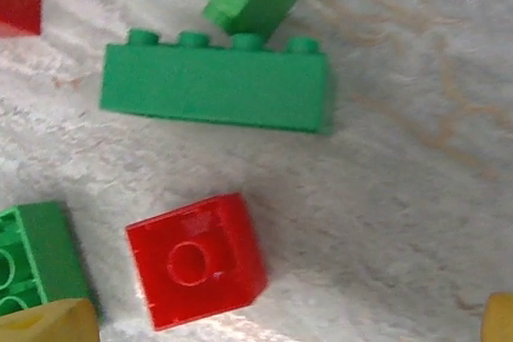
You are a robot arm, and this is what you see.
[request] Looking at the red lego, how wide is it? Report lengths in mm. Answer in JSON.
[reply] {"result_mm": 36}
[request] Depth to the red lego, please. Report lengths in mm. Answer in JSON.
[reply] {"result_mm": 138}
